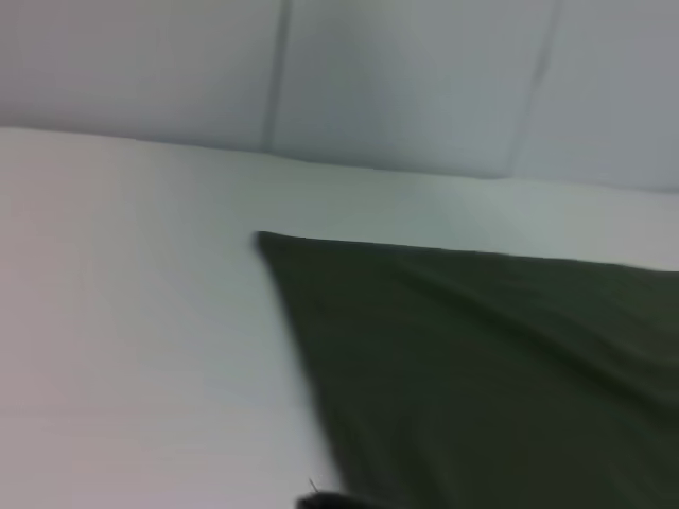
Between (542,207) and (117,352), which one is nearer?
(117,352)

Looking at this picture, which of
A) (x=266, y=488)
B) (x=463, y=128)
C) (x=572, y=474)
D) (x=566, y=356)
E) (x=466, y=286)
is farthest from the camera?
(x=463, y=128)

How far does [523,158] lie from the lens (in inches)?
41.29

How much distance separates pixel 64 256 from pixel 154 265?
0.071 metres

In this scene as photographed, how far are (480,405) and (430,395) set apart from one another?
34 mm

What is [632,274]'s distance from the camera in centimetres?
72.0

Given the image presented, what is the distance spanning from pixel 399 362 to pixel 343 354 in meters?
0.041

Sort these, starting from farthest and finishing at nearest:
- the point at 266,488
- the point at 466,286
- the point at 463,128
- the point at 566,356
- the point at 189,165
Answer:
the point at 463,128 > the point at 189,165 > the point at 466,286 > the point at 566,356 > the point at 266,488

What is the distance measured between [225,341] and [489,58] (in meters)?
0.693

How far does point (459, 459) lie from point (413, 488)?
0.044 m

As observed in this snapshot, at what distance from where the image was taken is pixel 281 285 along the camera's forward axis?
54.8 cm

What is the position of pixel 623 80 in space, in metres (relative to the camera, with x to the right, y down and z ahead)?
(0.464, -0.286, 1.041)

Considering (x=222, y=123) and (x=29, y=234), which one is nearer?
(x=29, y=234)

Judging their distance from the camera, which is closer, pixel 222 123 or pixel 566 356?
pixel 566 356

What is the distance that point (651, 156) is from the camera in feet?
3.674

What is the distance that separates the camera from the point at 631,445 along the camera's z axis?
422 millimetres

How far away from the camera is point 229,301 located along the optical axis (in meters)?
0.511

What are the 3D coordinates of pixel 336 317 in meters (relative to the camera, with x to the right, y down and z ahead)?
(0.003, 0.047, 0.514)

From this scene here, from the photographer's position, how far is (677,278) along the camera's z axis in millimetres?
732

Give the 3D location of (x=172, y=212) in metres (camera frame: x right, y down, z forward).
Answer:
(-0.163, -0.047, 0.662)

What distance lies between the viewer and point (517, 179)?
1046 millimetres

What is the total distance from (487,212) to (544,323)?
31.4 cm

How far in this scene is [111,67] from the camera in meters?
0.835
